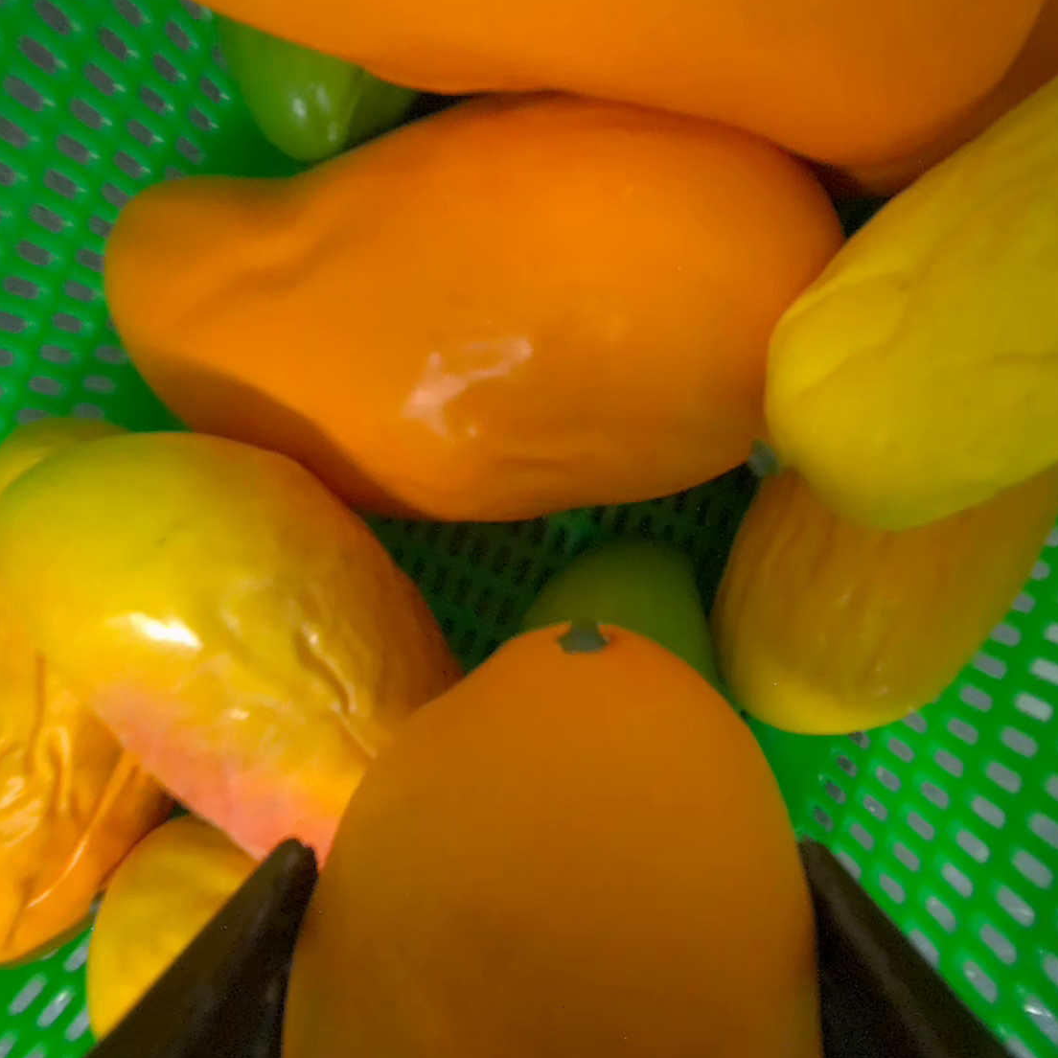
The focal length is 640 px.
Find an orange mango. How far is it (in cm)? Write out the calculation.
Position in the image: (552, 804)
Opposite edges: (333, 851), (797, 851)
Size in pixels = 797 − 333 = 464 px
True size ≈ 5.7 cm
Distance = focal length × true size ÷ size in pixels = 640 × 5.7 ÷ 464 = 7.9 cm
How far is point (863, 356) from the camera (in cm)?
9.1
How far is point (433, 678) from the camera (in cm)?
13.0
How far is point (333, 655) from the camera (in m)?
0.11
